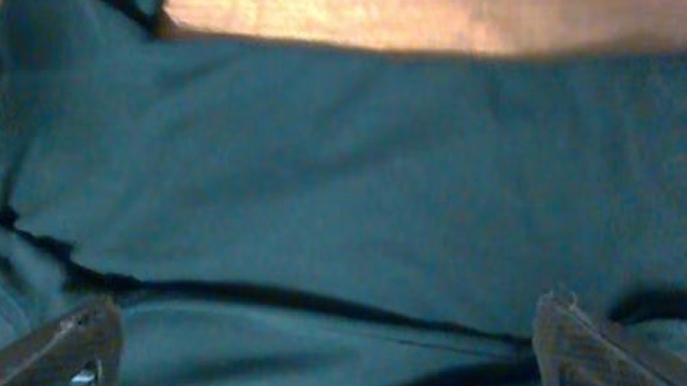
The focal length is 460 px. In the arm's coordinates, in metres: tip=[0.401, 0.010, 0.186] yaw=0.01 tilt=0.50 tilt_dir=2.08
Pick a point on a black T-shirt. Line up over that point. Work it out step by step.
Black T-shirt: pixel (323, 204)
Where the gripper would land: (404, 219)
Gap right in the picture ≈ -0.052 m
Gap up in the picture ≈ 0.009 m
Picture right, in the arm's axes = (cos(yaw), sin(yaw)) = (cos(0.01), sin(0.01)) = (1.000, 0.010)
Picture up, in the arm's axes = (-sin(yaw), cos(yaw)) = (-0.010, 1.000)
Move = gap right × picture right + gap up × picture up = -0.052 × (1.000, 0.010) + 0.009 × (-0.010, 1.000) = (-0.052, 0.008) m
New position = tip + move = (0.401, 0.010) + (-0.052, 0.008) = (0.349, 0.018) m
Distance to move = √((-0.052)² + 0.008²) = 0.053 m
Lined up before moving (within 0.02 m)? 0.053 ≥ 0.02, so no
